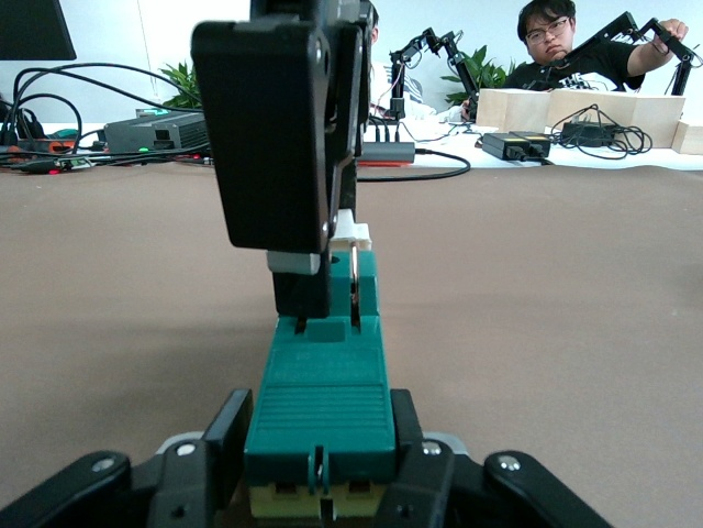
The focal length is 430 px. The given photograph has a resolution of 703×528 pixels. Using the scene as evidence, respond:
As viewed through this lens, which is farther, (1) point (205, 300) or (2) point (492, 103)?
(2) point (492, 103)

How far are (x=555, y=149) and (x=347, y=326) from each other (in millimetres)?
772

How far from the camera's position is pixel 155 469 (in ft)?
0.367

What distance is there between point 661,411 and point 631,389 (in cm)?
1.4

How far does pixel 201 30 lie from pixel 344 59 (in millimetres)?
55

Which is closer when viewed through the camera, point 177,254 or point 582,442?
point 582,442

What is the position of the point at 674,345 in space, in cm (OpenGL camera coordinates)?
(16.1, -3.9, -21.2)

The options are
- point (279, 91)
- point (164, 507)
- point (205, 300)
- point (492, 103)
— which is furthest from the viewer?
point (492, 103)

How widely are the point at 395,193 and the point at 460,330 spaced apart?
0.920 ft

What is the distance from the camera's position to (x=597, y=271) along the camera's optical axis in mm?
292

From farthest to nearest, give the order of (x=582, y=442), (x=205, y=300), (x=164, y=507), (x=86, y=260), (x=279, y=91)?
(x=86, y=260) → (x=205, y=300) → (x=582, y=442) → (x=279, y=91) → (x=164, y=507)

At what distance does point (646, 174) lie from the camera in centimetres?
56.1

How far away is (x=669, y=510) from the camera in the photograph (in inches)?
5.21

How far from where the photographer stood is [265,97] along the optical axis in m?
0.107

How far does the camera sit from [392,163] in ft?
2.097

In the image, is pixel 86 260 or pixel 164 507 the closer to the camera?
pixel 164 507

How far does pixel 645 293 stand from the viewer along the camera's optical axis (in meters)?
0.262

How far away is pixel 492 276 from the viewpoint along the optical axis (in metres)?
0.284

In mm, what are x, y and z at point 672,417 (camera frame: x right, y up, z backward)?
(126, -59, -168)

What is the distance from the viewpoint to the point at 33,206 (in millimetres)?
437

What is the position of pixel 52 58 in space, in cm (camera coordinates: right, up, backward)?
(-49.0, 34.0, -68.4)

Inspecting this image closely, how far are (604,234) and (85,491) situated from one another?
38.4cm

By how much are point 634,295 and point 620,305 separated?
0.020 metres
